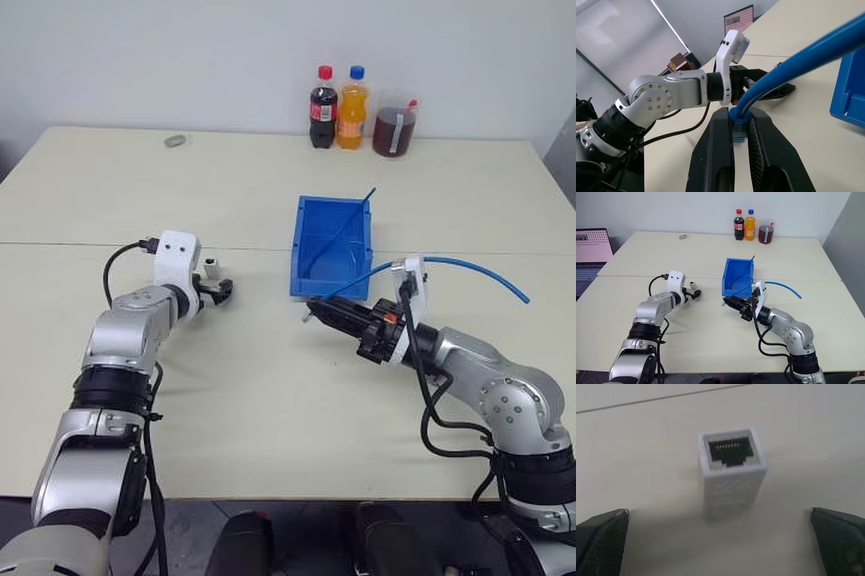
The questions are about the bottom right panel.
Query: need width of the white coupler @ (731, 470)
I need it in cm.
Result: ~2.1 cm.
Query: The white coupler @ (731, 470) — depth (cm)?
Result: ~8.3 cm.
